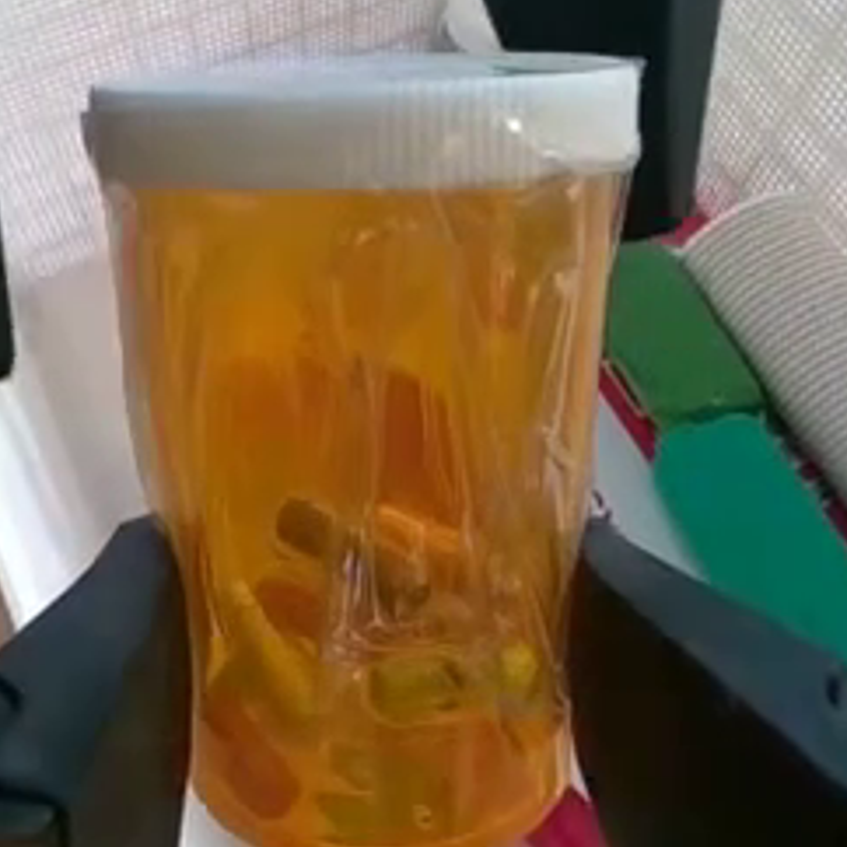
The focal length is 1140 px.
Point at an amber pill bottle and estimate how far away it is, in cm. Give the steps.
Position in the image: (365, 442)
Opposite edges: (141, 463), (593, 463)
Apparent size = 593 − 141 = 452 px
Physical size ≈ 4.0 cm
Distance from the camera = focal length × physical size ÷ apparent size = 1140 × 4.0 ÷ 452 = 10.1 cm
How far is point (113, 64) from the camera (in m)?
0.441
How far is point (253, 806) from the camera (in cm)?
10.5
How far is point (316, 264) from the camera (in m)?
0.088
